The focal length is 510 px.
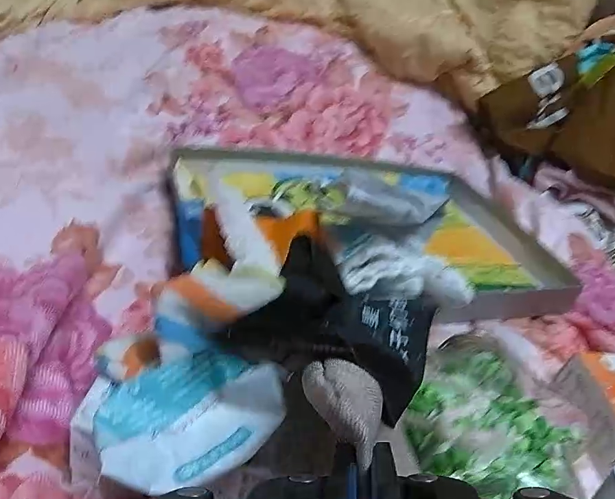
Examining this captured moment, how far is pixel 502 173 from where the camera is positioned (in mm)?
669

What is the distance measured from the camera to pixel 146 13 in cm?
63.5

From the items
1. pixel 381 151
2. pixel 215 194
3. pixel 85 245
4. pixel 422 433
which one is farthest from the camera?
pixel 381 151

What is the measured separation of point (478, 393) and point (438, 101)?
0.569 metres

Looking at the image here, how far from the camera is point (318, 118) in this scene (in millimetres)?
647

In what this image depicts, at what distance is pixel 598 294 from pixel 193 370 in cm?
44.2

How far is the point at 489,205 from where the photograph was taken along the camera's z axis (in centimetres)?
56.7

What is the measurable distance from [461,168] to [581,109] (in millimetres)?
200

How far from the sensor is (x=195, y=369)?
18.4cm

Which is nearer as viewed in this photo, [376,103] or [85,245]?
[85,245]

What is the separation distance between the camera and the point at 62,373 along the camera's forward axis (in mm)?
244

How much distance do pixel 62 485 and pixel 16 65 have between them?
42.0 centimetres

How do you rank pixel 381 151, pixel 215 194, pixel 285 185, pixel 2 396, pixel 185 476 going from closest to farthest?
pixel 185 476
pixel 2 396
pixel 215 194
pixel 285 185
pixel 381 151

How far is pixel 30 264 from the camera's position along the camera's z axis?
272 millimetres

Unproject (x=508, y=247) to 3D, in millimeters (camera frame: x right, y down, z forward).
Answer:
(217, -7, 529)

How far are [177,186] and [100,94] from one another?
0.168m

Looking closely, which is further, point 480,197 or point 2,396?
point 480,197

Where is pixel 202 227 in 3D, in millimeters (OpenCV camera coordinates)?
(-72, -16, 348)

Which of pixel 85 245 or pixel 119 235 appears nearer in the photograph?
pixel 85 245

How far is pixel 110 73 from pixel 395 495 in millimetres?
564

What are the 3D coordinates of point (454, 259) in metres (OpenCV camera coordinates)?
(0.143, 0.008, 0.489)

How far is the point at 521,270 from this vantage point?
0.503m

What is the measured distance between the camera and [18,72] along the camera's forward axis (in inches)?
16.78
